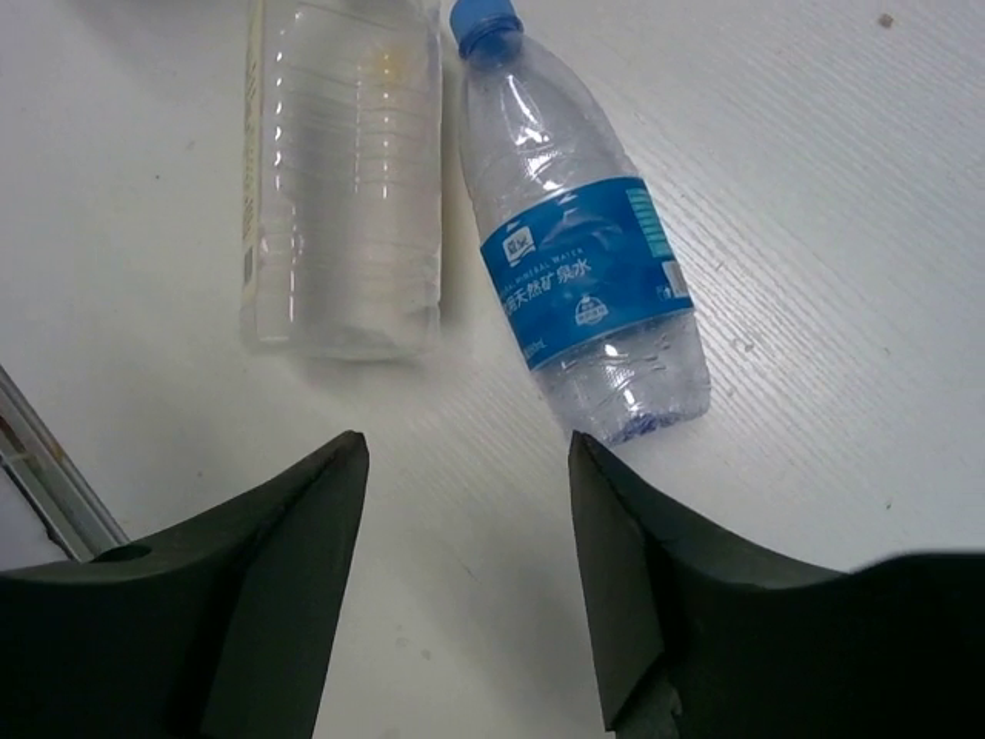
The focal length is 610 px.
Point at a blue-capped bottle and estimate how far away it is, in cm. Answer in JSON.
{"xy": [587, 276], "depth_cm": 25.0}
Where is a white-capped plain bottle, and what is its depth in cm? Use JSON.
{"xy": [343, 73], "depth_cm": 25.8}
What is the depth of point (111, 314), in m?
0.379
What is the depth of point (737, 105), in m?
0.284
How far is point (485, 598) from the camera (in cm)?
31.1
